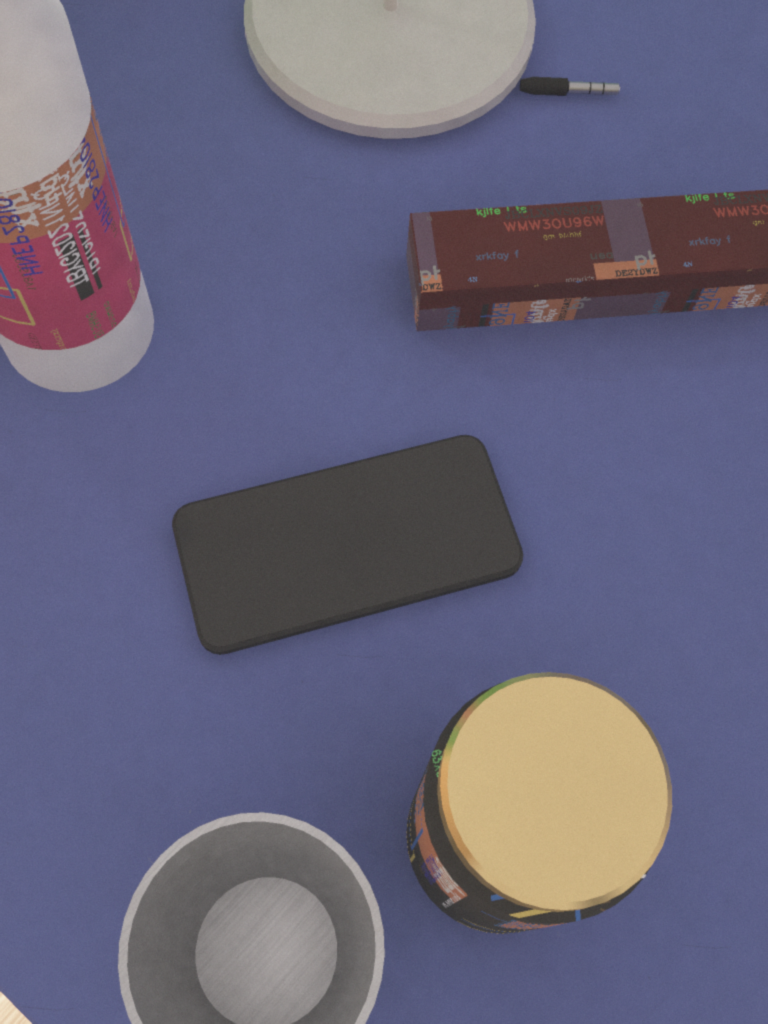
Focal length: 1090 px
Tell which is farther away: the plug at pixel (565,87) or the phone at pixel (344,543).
the plug
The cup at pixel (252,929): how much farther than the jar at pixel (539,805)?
11.4 centimeters
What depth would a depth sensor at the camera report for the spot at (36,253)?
43.8 centimeters
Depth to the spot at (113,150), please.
59.7 centimeters
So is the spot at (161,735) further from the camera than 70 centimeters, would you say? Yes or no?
no
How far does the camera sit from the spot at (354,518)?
51.0 centimeters
